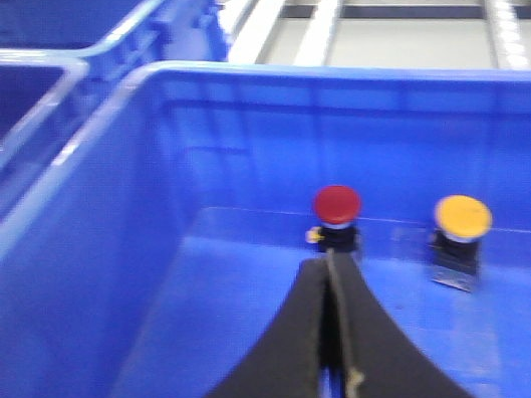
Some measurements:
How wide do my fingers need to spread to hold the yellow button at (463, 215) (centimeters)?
3.9cm
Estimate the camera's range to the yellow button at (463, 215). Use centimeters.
35.7cm
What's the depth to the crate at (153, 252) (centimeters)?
40.3cm
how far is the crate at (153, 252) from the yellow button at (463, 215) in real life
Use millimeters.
247mm
